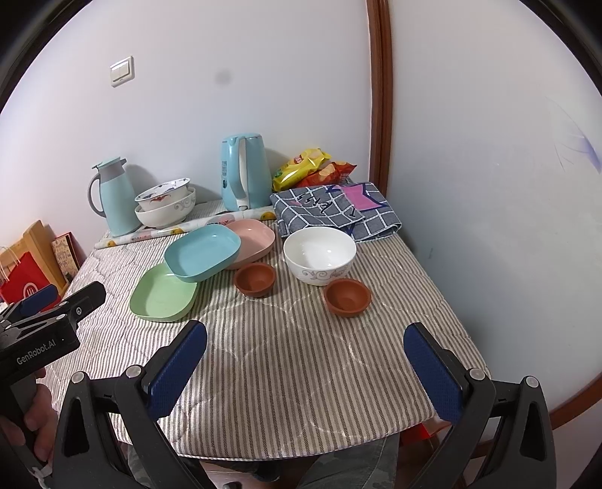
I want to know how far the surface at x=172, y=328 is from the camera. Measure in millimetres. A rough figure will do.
Roughly 325 mm.

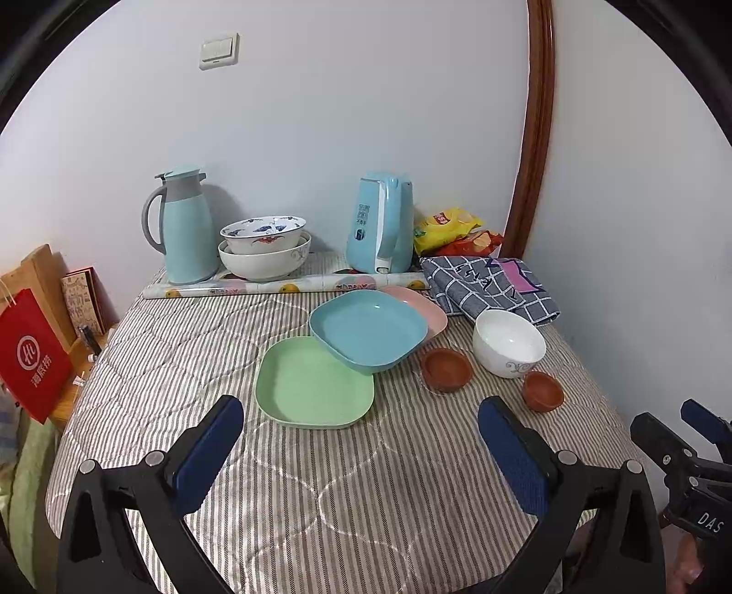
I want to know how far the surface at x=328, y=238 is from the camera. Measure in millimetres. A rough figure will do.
Roughly 679 mm.

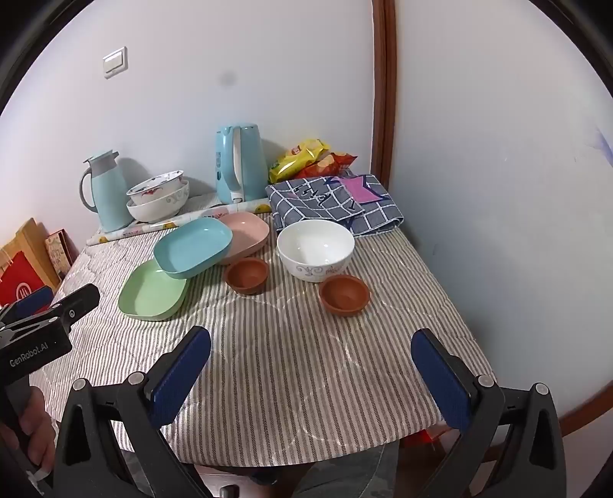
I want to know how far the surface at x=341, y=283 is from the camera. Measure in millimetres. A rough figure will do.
Roughly 353 mm.

